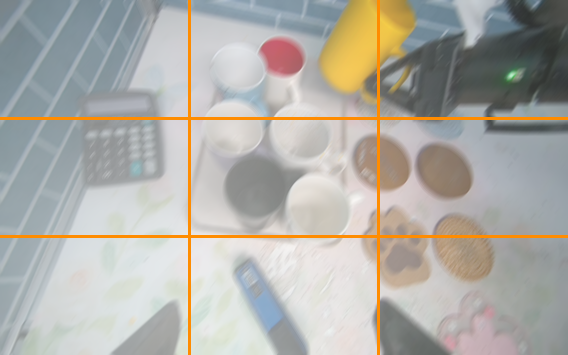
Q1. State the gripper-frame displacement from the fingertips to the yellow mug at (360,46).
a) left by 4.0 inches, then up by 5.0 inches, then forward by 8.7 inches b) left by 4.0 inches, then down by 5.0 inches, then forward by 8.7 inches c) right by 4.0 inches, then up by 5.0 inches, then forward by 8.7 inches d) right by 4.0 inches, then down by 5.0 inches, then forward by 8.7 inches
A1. c)

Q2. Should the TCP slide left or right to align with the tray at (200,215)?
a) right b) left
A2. b)

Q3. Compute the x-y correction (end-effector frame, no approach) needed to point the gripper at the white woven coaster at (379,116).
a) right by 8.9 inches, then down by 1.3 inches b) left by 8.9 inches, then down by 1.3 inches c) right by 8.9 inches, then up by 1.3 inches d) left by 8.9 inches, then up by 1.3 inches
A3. c)

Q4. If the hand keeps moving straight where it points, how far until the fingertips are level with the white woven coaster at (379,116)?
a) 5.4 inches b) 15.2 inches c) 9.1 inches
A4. b)

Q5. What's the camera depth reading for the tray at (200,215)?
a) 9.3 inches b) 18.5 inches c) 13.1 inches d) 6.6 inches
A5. c)

